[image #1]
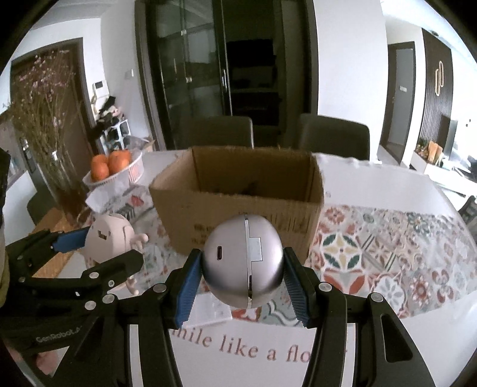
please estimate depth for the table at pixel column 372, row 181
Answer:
474 millimeters.
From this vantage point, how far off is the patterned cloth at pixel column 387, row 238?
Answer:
306 millimeters.
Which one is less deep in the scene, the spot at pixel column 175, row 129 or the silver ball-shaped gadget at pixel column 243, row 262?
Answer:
The silver ball-shaped gadget at pixel column 243, row 262.
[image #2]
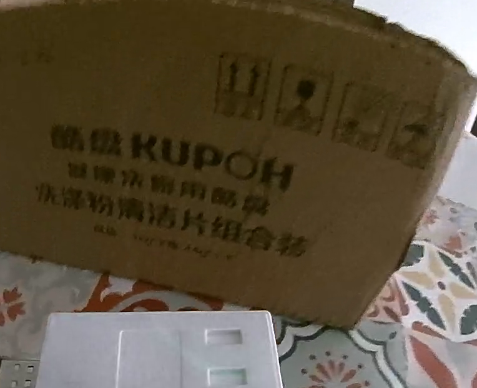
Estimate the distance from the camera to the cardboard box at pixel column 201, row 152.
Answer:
152 millimeters.
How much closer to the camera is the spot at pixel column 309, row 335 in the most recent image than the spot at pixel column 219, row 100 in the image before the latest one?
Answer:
1237 millimeters.
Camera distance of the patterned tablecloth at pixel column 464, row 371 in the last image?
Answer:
194 millimeters.
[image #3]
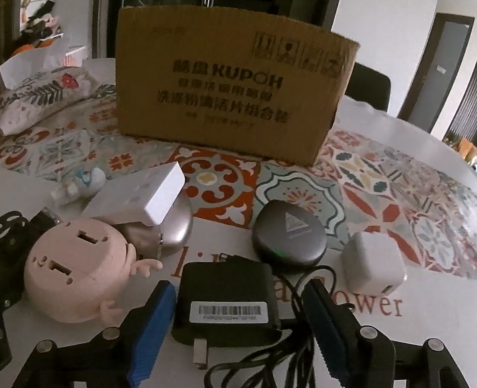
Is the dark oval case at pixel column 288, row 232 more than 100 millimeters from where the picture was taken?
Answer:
Yes.
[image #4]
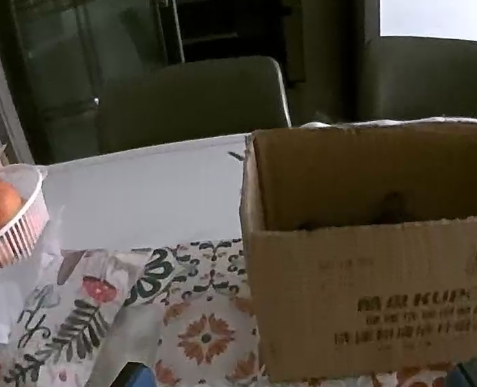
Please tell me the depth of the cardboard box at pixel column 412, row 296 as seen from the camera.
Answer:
247 millimeters.
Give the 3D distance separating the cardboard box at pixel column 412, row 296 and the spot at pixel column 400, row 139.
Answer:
152 millimeters.
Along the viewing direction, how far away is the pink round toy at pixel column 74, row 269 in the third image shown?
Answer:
102 millimeters.
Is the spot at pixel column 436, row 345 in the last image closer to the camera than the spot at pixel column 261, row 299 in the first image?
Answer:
No.
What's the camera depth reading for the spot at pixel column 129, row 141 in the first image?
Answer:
1605 millimeters.
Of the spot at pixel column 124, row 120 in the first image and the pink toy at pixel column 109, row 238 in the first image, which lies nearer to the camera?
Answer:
The pink toy at pixel column 109, row 238 in the first image.
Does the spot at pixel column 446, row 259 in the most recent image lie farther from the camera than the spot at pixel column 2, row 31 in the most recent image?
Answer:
No.
